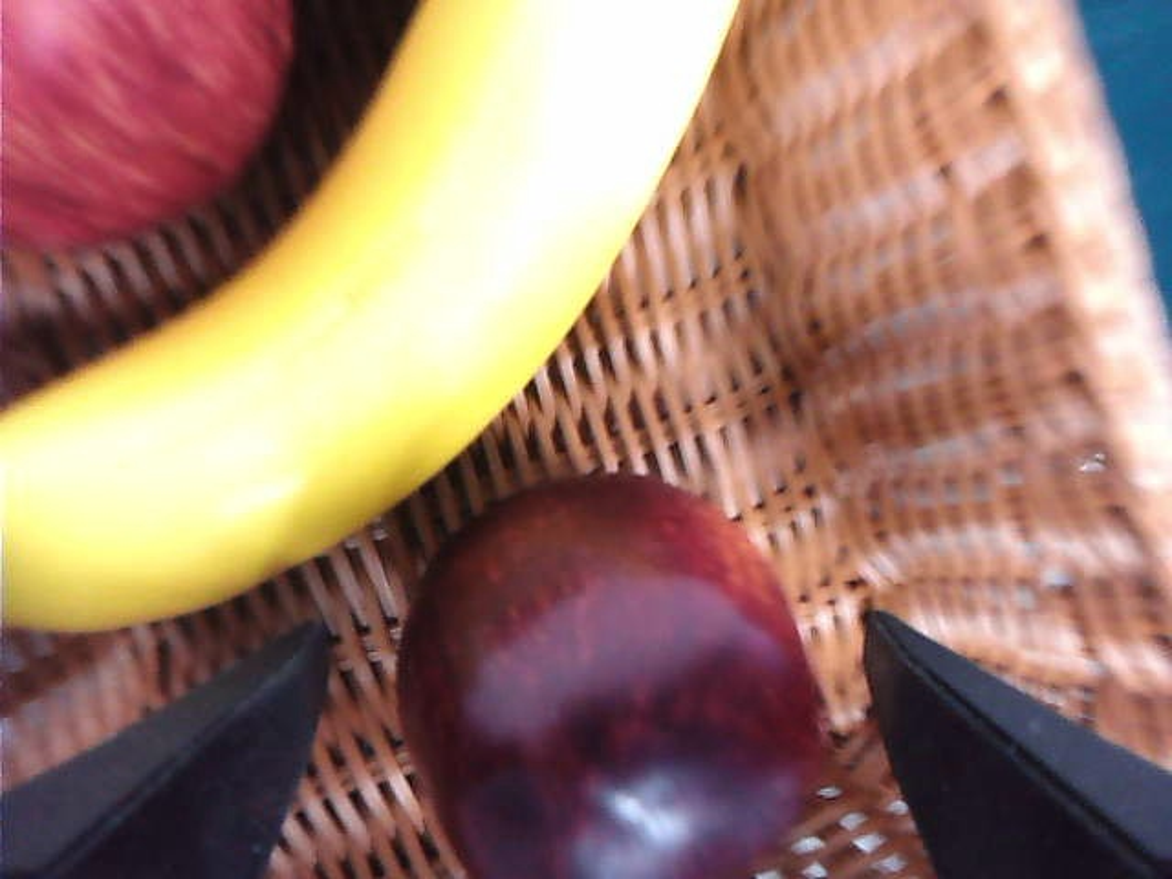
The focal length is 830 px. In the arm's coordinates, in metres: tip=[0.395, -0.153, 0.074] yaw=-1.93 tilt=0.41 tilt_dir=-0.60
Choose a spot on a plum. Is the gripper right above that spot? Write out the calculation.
Plum: at (614, 678)
Spot straight below the gripper: (606, 640)
Error right in the picture ≈ -0.001 m
Error up in the picture ≈ -0.001 m
Picture right, in the arm's axes = (cos(yaw), sin(yaw)) = (cos(-1.93), sin(-1.93)) = (-0.352, -0.936)
Picture up, in the arm's axes = (-sin(yaw), cos(yaw)) = (0.936, -0.352)
Move = error right × picture right + error up × picture up = -0.001 × (-0.352, -0.936) + (-0.001) × (0.936, -0.352) = (-0.001, 0.001) m
Target = tip + move = (0.395, -0.153) + (-0.001, 0.001) = (0.394, -0.152) m
Distance to move = √((-0.001)² + 0.001²) = 0.001 m
Lined up (within 0.02 m)? 0.001 < 0.02, so yes
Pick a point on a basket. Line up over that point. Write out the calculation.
Basket: at (914, 368)
Spot straight below the gripper: (606, 640)
Error right in the picture ≈ 0.053 m
Error up in the picture ≈ 0.043 m
Picture right, in the arm's axes = (cos(yaw), sin(yaw)) = (cos(-1.93), sin(-1.93)) = (-0.352, -0.936)
Picture up, in the arm's axes = (-sin(yaw), cos(yaw)) = (0.936, -0.352)
Move = error right × picture right + error up × picture up = 0.053 × (-0.352, -0.936) + 0.043 × (0.936, -0.352) = (0.022, -0.065) m
Target = tip + move = (0.395, -0.153) + (0.022, -0.065) = (0.417, -0.218) m
Distance to move = √(0.022² + (-0.065)²) = 0.069 m
Already lined up (within 0.02 m)? 0.069 ≥ 0.02, so no
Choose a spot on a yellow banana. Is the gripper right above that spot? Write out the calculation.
Yellow banana: at (350, 348)
Spot straight below the gripper: (606, 640)
Error right in the picture ≈ -0.036 m
Error up in the picture ≈ 0.042 m
Picture right, in the arm's axes = (cos(yaw), sin(yaw)) = (cos(-1.93), sin(-1.93)) = (-0.352, -0.936)
Picture up, in the arm's axes = (-sin(yaw), cos(yaw)) = (0.936, -0.352)
Move = error right × picture right + error up × picture up = -0.036 × (-0.352, -0.936) + 0.042 × (0.936, -0.352) = (0.052, 0.019) m
Target = tip + move = (0.395, -0.153) + (0.052, 0.019) = (0.447, -0.134) m
Distance to move = √(0.052² + 0.019²) = 0.055 m
Lined up (within 0.02 m)? 0.055 ≥ 0.02, so no
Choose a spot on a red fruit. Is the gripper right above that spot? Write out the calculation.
Red fruit: at (129, 101)
Spot straight below the gripper: (606, 640)
Error right in the picture ≈ -0.060 m
Error up in the picture ≈ 0.071 m
Picture right, in the arm's axes = (cos(yaw), sin(yaw)) = (cos(-1.93), sin(-1.93)) = (-0.352, -0.936)
Picture up, in the arm's axes = (-sin(yaw), cos(yaw)) = (0.936, -0.352)
Move = error right × picture right + error up × picture up = -0.060 × (-0.352, -0.936) + 0.071 × (0.936, -0.352) = (0.088, 0.031) m
Target = tip + move = (0.395, -0.153) + (0.088, 0.031) = (0.483, -0.122) m
Distance to move = √(0.088² + 0.031²) = 0.093 m
Lined up (within 0.02 m)? 0.093 ≥ 0.02, so no
